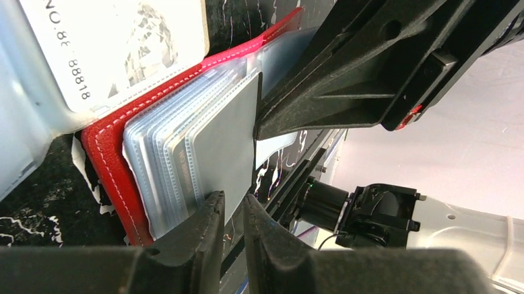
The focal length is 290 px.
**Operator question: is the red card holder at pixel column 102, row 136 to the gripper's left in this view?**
yep

